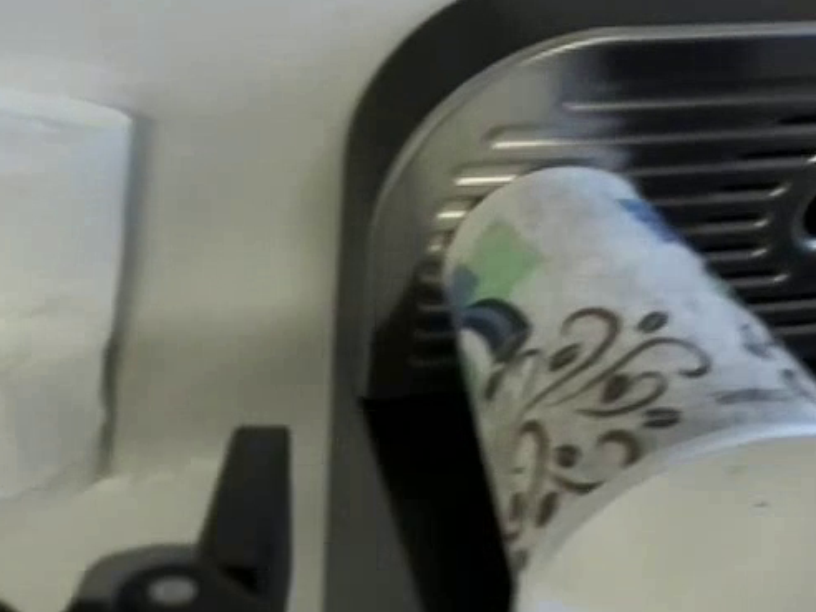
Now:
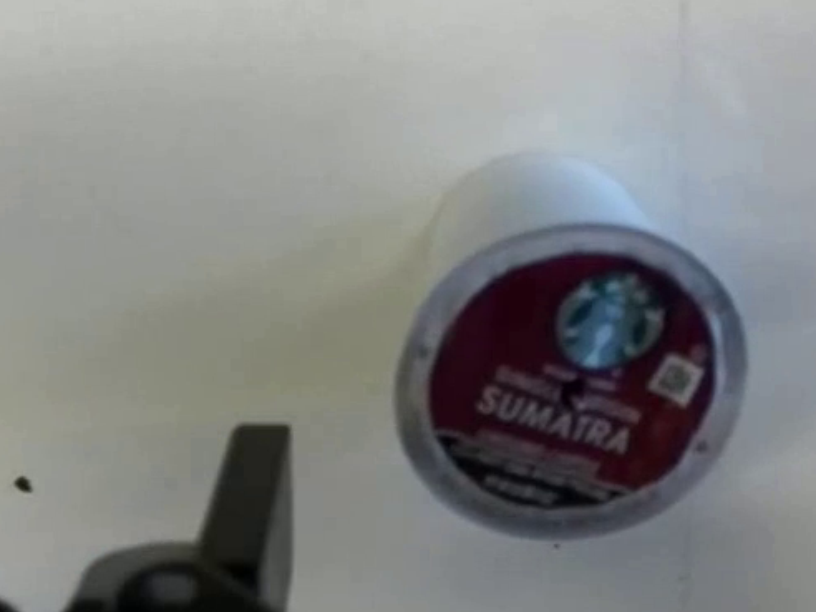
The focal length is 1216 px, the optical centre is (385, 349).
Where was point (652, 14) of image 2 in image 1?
out of view
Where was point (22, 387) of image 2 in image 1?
out of view
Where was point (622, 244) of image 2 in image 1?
out of view
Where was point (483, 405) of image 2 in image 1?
out of view
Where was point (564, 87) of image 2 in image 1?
out of view
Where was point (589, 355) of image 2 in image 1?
out of view
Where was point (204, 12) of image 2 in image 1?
out of view
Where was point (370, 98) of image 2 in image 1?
out of view
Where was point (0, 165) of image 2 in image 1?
out of view
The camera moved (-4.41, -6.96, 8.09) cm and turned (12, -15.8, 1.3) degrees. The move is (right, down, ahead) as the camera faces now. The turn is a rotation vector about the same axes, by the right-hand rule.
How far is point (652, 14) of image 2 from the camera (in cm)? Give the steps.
Match in image 1: out of view, so can't triangulate
Depth by eye ≈ 18.7 cm
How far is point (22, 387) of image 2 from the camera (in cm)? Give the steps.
Match in image 1: out of view, so can't triangulate
Depth by eye ≈ 21.9 cm
